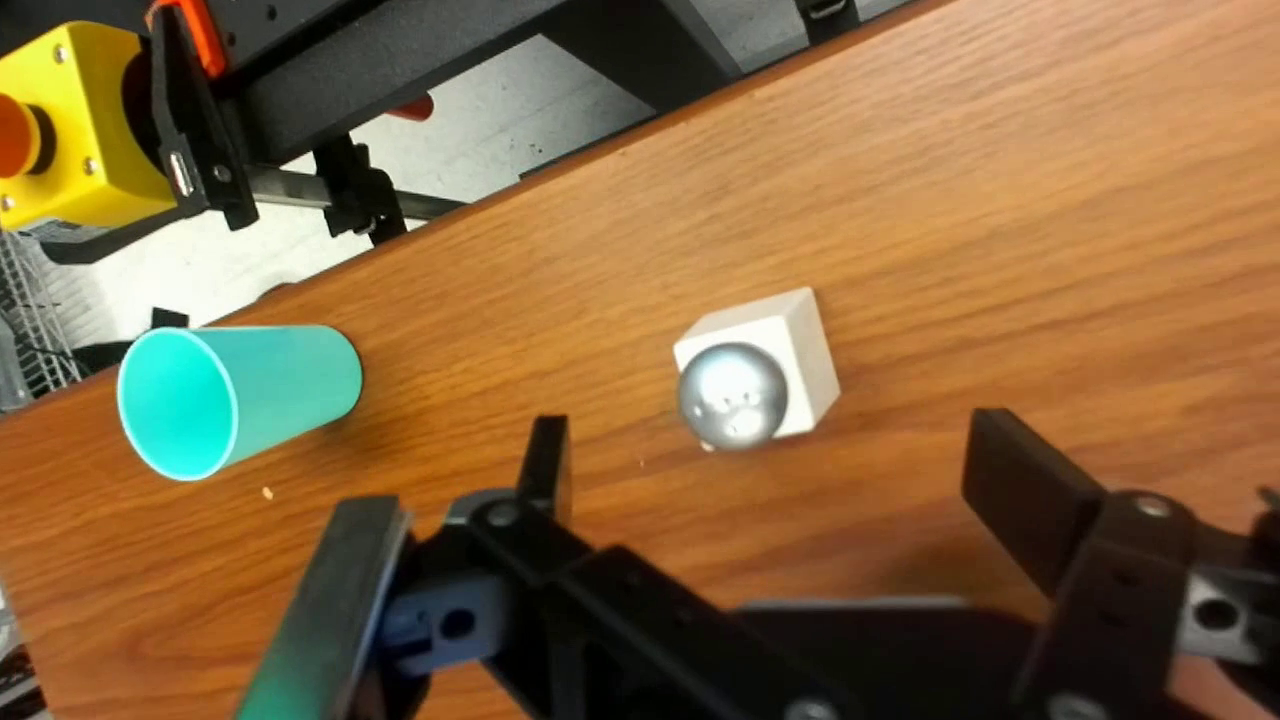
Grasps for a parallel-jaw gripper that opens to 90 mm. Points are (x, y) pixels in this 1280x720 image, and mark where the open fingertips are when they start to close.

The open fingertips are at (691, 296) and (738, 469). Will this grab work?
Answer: Yes

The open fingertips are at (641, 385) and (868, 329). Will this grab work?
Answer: Yes

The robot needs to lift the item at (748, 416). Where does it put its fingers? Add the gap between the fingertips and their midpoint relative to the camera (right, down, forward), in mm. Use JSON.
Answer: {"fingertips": [[666, 402], [852, 340]], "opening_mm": 58, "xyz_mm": [32, 3, 214]}

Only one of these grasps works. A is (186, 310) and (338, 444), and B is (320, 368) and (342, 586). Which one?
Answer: A

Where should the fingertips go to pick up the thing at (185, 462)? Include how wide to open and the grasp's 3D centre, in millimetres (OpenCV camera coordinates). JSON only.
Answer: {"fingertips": [[227, 292], [272, 487]], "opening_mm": 71, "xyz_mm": [-139, 10, 260]}

